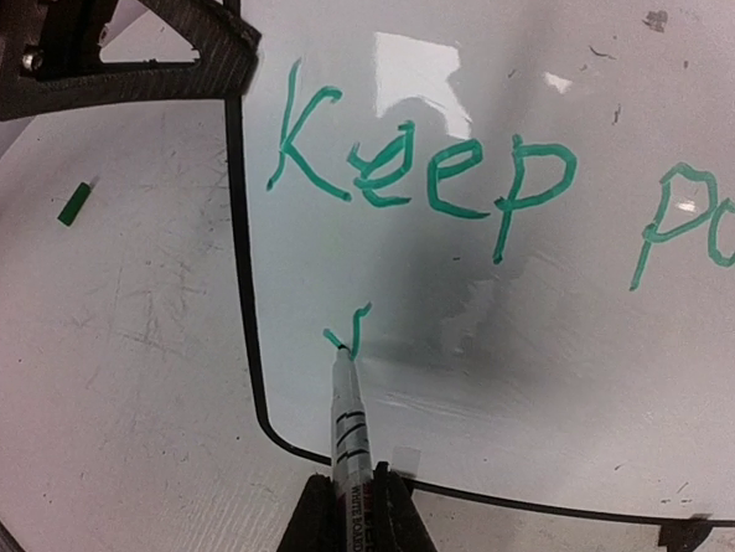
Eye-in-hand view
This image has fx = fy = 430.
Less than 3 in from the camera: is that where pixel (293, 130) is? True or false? False
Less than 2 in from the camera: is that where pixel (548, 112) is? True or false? False
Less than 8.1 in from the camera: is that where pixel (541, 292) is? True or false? True
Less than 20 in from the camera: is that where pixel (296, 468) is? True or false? True
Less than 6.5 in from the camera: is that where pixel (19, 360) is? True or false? False
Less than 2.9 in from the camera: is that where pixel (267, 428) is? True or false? False
